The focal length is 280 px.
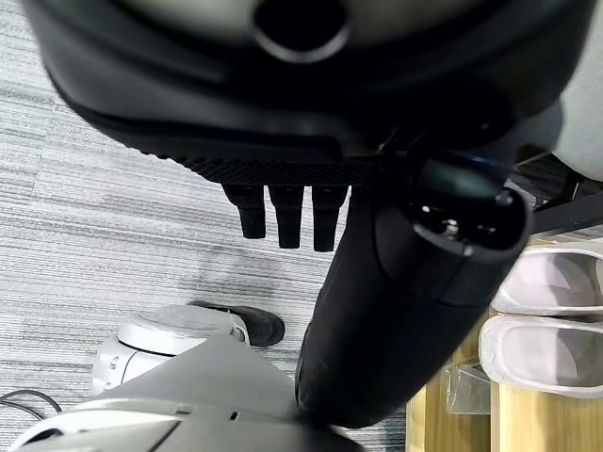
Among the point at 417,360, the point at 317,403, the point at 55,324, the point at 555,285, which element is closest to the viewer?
the point at 417,360

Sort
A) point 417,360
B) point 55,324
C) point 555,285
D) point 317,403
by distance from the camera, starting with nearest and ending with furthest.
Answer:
1. point 417,360
2. point 317,403
3. point 555,285
4. point 55,324

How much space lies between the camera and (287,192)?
0.14 metres

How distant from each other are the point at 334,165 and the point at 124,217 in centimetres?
52.6

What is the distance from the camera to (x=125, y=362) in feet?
0.67

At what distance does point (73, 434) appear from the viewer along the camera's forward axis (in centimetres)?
6.2

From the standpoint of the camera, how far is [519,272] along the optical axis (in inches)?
11.79

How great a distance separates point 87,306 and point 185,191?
239mm

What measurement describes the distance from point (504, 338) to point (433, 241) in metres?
0.32

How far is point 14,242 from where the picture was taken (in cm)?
44.0

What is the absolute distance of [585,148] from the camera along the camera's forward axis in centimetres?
53.4

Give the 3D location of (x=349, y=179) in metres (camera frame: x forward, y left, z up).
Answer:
(0.079, -0.009, 0.016)

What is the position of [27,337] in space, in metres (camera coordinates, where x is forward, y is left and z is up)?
(0.432, 0.444, -0.155)

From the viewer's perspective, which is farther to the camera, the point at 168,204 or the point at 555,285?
the point at 168,204

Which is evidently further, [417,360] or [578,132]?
[578,132]

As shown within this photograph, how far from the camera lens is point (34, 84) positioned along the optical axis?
1.528 ft

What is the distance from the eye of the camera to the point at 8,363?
1.381 ft

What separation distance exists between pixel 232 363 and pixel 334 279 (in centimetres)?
10.0

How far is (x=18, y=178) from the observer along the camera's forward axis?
0.45m

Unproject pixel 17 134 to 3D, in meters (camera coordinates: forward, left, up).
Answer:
(0.453, 0.484, 0.167)

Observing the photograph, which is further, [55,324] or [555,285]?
[55,324]

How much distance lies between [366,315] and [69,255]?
56.9 cm

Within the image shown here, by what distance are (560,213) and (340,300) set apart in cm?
30.6
